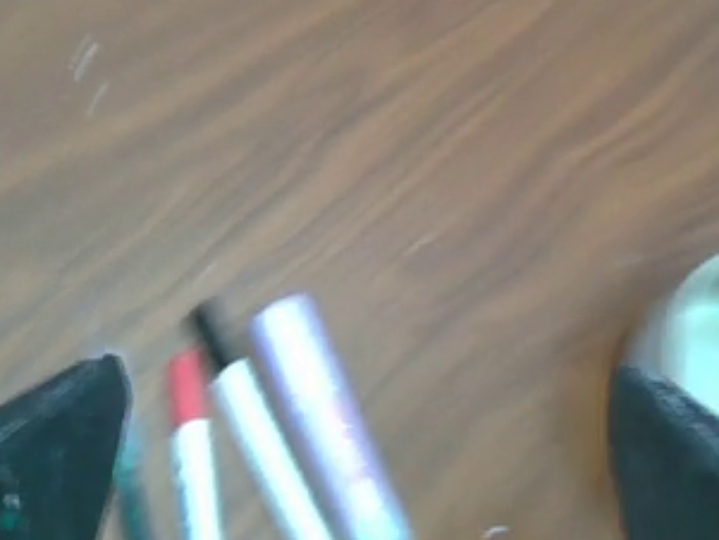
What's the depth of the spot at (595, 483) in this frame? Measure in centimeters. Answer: About 44.8 cm.
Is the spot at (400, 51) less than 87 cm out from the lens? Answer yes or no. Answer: Yes.
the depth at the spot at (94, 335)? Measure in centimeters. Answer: About 40.1 cm.
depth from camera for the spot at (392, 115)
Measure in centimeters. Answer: About 48.1 cm.
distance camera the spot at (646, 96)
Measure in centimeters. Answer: About 53.9 cm.
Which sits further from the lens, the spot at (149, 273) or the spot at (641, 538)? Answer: The spot at (149, 273).
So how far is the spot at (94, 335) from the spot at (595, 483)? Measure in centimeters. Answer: About 24.3 cm.
